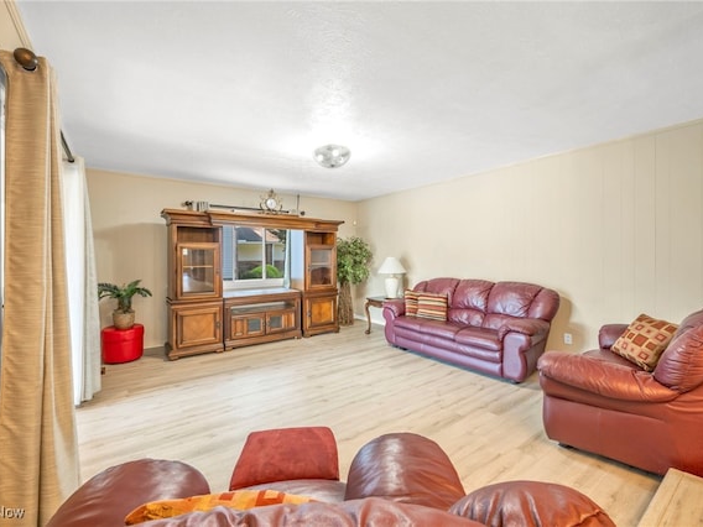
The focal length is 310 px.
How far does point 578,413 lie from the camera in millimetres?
2023

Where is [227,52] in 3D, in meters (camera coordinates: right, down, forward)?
(-0.72, -1.22, 1.79)

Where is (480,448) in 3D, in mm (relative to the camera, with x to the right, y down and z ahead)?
(894, 1283, 2147)

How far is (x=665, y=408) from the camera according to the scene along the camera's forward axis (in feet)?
5.69

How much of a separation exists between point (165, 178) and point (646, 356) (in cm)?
563

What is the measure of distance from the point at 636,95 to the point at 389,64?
1.90m

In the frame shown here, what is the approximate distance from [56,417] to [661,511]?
8.92 ft

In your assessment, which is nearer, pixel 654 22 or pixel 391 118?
pixel 654 22

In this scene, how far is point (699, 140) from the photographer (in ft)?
8.83

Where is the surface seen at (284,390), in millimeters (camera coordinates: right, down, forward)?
(-668, 1249, 3048)

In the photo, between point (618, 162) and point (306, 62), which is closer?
point (306, 62)

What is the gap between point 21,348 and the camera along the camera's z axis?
4.04 feet

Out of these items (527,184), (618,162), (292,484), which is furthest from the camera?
(527,184)

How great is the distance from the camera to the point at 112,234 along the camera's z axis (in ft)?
13.6

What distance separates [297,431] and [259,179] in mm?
4003

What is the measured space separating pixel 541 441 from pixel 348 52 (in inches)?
114

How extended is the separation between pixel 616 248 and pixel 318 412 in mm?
3367

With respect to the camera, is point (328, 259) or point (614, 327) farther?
point (328, 259)

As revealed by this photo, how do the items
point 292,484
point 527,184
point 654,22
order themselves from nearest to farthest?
point 292,484 < point 654,22 < point 527,184

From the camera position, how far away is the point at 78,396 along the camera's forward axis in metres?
2.70

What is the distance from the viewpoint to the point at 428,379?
3.34 metres

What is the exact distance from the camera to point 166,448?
2.14 meters

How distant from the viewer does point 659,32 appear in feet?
5.40
